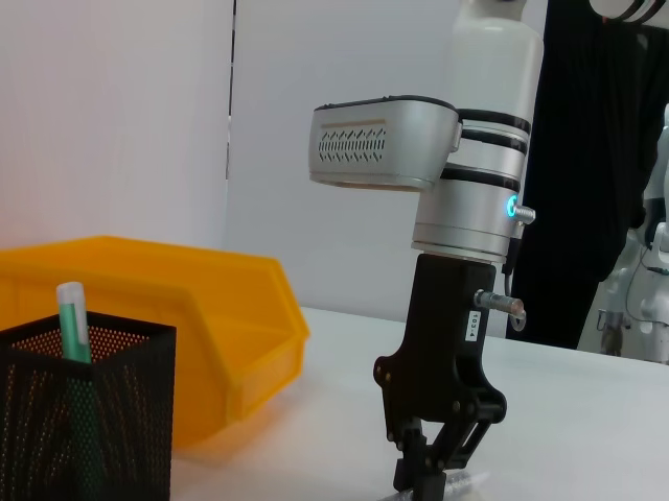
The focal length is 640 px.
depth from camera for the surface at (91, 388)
roughly 298 millimeters

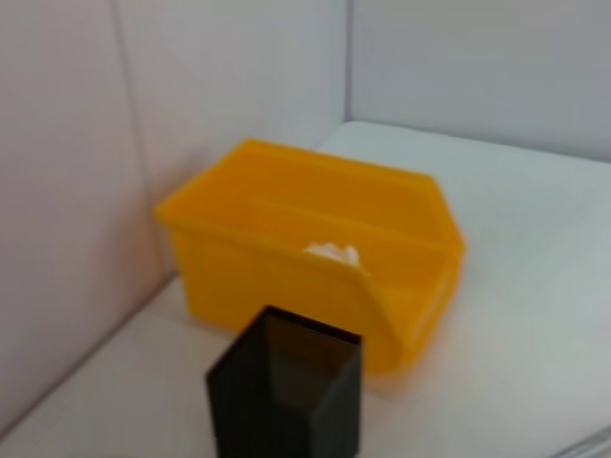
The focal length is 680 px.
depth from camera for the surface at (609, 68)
roughly 758 millimeters

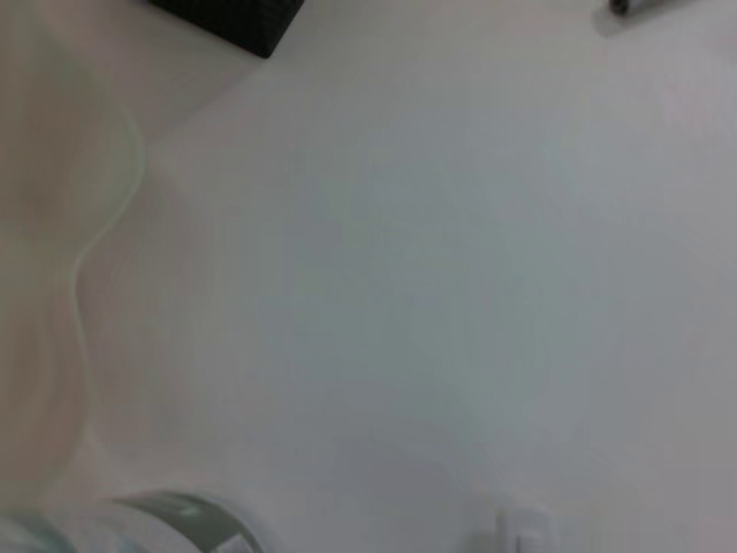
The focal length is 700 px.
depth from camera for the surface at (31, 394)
roughly 209 millimeters

